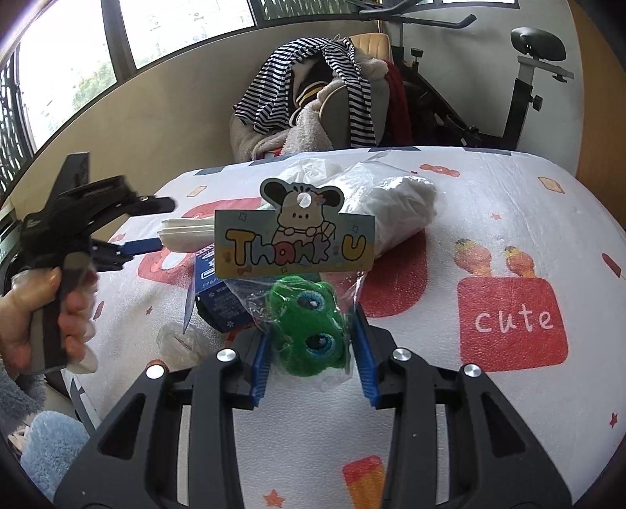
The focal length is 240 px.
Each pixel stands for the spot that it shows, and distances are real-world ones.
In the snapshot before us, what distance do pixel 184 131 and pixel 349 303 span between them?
1.12m

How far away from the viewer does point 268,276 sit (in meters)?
0.11

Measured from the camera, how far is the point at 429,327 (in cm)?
14.1

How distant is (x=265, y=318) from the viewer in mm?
97

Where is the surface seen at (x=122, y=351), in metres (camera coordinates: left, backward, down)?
(0.205, -0.180, 0.107)

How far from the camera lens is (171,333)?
0.15m

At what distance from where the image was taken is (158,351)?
175 millimetres

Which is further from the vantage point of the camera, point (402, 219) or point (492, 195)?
point (492, 195)

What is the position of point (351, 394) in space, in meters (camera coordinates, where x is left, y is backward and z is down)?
(-0.022, -0.122, 0.083)

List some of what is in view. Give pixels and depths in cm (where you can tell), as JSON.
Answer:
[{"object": "small clear wrapper", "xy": [184, 337]}, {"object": "green plush toy", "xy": [305, 325], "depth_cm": 9.4}, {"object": "white cover", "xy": [509, 188], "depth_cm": 22.9}, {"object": "crumpled white paper wad", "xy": [188, 235], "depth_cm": 23.4}, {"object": "blue carton", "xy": [219, 294], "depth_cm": 14.5}, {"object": "exercise bike", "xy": [524, 78]}]

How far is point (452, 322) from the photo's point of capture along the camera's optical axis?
13.8cm

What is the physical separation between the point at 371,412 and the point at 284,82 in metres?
0.83

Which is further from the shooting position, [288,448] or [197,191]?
[197,191]

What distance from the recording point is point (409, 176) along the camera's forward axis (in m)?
0.19

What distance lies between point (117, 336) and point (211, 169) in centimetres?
49.7

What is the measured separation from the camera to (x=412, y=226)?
183 millimetres

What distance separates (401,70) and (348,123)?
526mm

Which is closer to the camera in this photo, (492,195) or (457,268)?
(457,268)
